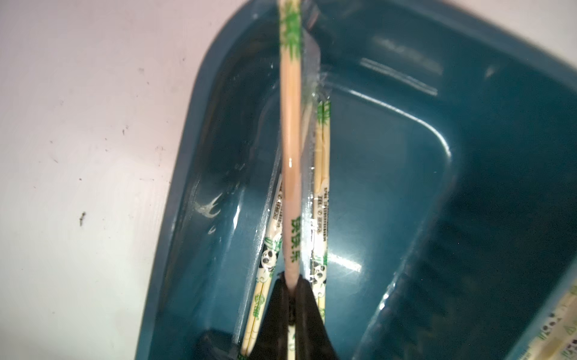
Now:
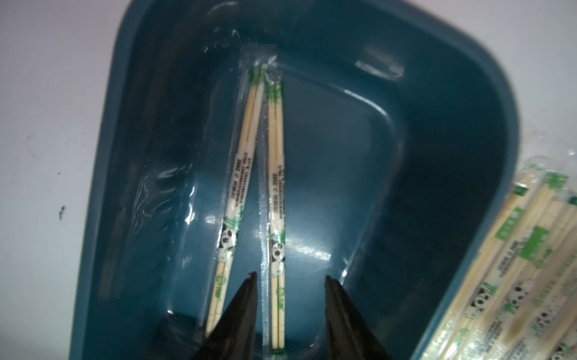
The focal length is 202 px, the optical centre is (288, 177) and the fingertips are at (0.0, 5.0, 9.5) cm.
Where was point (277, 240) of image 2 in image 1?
[320, 262]
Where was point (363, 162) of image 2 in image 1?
[411, 183]
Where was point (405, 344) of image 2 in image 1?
out of view
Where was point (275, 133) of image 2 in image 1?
[321, 155]
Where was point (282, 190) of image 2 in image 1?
[327, 213]
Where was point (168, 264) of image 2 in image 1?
[209, 283]
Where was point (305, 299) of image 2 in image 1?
[342, 319]
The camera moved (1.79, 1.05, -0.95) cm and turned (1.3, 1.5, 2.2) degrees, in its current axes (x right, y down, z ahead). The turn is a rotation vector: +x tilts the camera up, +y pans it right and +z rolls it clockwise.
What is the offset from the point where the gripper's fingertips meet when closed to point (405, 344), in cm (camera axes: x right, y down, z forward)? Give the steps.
Match in image 1: out of view, so can't triangulate
Depth by eye ≈ 12.4 cm
Right of the camera ≈ 7.2 cm
Down from the camera ≈ 9.7 cm
Offset = (right, down, depth) - fingertips = (7.2, 9.7, 12.4) - (0.0, 5.0, 9.5) = (7.2, 4.7, 2.9) cm
If I closed now, would that point be between the fingertips? no
